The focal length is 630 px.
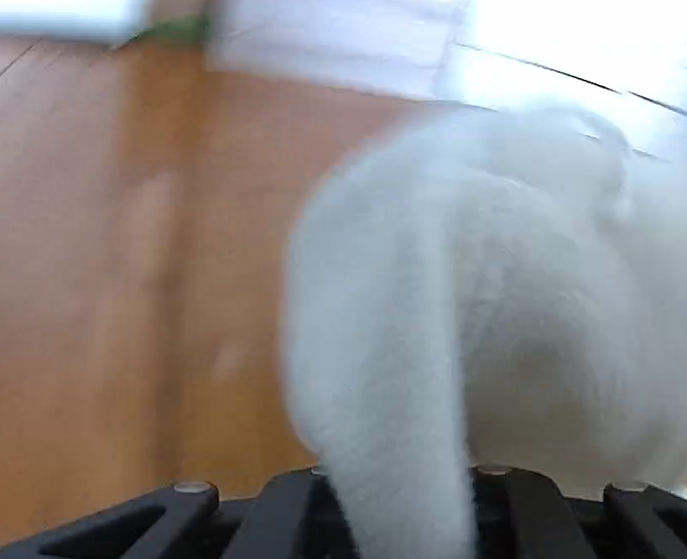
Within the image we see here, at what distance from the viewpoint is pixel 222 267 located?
0.477 metres

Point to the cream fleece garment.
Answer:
(532, 296)

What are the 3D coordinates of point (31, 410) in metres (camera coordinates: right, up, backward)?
(-0.176, -0.070, -0.312)

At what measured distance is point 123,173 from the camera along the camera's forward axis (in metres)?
0.528

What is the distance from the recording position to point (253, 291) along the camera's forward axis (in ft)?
1.528

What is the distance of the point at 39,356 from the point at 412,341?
1.026ft

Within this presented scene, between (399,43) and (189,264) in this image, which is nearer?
(189,264)

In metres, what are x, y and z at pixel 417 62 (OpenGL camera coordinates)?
(0.131, 0.408, -1.114)

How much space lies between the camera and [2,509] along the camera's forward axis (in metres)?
0.257

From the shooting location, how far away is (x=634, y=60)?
117.7cm

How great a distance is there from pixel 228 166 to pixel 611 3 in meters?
0.923

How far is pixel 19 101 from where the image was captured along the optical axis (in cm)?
56.1

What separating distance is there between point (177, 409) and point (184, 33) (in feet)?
2.318

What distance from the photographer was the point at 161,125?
622mm

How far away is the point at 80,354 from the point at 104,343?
0.019 meters

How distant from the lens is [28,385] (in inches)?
12.72

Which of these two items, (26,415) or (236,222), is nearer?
(26,415)

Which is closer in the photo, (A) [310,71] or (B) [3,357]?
(B) [3,357]
